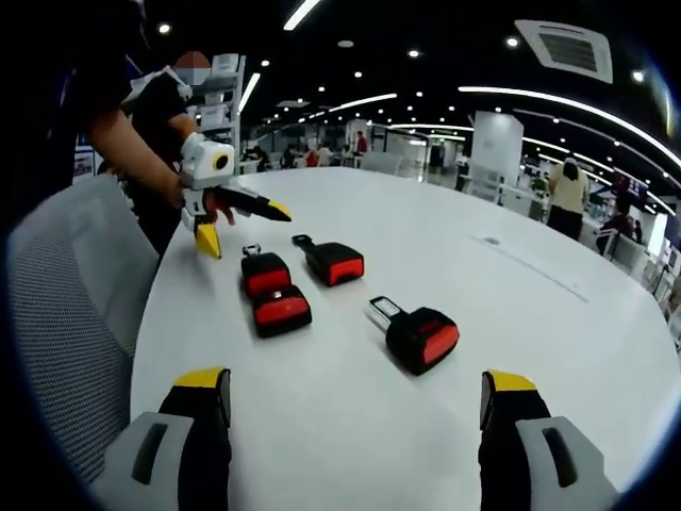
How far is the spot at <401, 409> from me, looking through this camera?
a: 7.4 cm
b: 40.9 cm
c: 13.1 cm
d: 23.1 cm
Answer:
c: 13.1 cm
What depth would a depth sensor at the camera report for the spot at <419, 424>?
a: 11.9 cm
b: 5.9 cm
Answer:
a: 11.9 cm
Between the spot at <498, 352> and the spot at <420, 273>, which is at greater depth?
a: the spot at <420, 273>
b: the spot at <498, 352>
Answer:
a: the spot at <420, 273>
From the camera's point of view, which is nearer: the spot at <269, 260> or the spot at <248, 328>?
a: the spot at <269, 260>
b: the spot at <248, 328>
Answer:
b: the spot at <248, 328>
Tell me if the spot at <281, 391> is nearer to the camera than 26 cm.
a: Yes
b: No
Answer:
a: Yes
